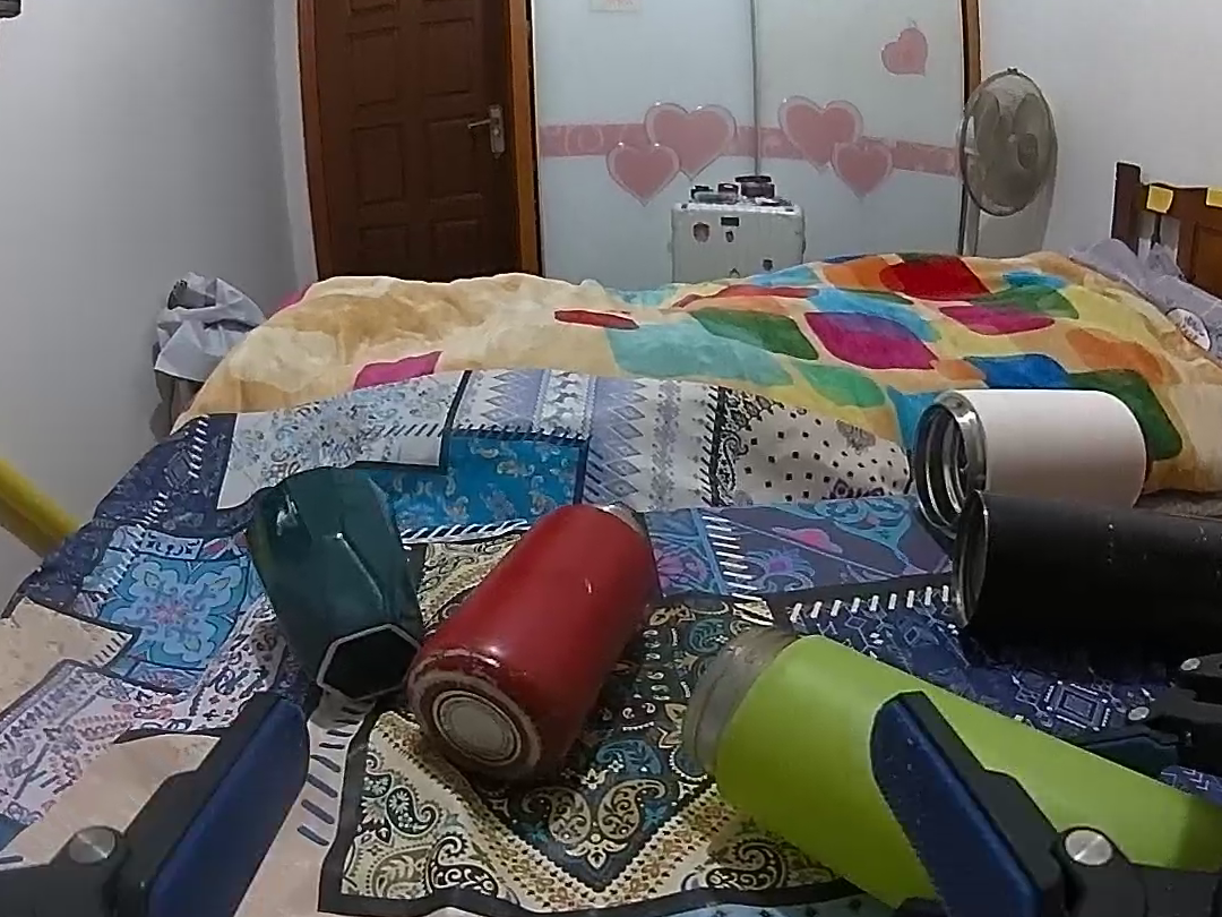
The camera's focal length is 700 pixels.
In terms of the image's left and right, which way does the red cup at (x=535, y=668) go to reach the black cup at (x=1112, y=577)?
right

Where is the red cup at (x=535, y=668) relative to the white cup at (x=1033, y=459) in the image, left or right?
left

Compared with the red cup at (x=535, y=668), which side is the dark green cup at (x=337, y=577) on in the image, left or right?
left

